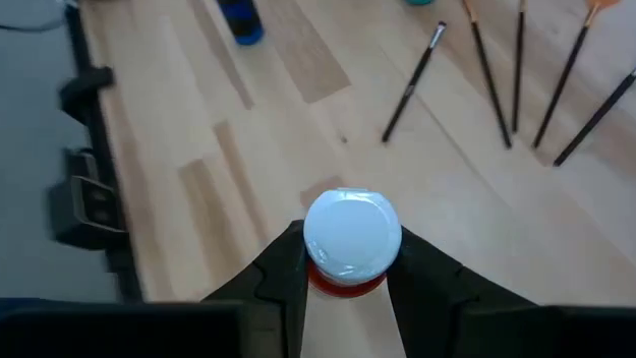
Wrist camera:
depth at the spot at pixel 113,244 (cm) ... 26.7
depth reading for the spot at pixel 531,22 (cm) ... 30.5
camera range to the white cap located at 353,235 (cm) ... 9.2
